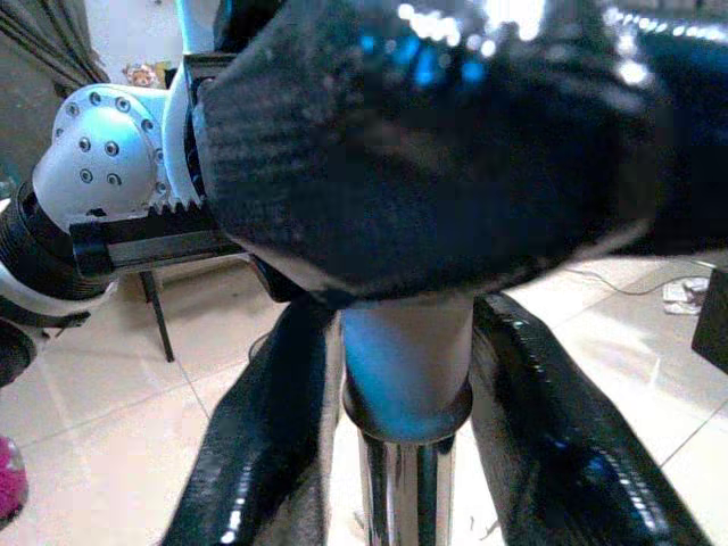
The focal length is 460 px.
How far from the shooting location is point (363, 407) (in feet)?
0.290

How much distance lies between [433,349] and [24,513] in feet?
4.268

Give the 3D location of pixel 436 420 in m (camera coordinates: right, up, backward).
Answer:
(0.014, -0.027, -0.085)

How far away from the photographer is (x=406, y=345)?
74mm

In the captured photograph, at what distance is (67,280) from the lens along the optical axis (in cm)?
22.1

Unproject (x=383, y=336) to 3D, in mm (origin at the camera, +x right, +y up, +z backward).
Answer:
(4, -10, -75)

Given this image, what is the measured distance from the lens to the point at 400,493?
0.352 ft

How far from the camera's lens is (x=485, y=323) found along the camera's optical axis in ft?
0.266

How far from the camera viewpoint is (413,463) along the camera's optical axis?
0.096m

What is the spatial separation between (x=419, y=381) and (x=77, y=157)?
0.185 meters

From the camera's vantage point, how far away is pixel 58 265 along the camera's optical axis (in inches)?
8.60

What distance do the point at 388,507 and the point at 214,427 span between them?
66 millimetres

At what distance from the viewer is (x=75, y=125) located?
19.0cm

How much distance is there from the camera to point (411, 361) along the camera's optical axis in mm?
76

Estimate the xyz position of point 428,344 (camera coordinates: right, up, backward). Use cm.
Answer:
(1.1, -1.1, -7.4)
